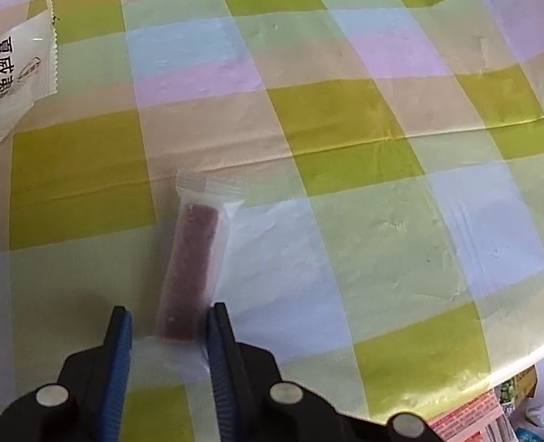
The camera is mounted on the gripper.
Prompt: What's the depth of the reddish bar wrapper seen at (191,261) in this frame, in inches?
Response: 5.0

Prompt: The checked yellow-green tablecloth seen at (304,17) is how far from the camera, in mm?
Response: 203

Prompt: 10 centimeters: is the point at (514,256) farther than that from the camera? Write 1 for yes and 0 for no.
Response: 1

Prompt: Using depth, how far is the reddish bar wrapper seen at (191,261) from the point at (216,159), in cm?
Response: 4.6

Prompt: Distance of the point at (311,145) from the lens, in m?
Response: 0.164

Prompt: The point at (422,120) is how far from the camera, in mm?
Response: 182

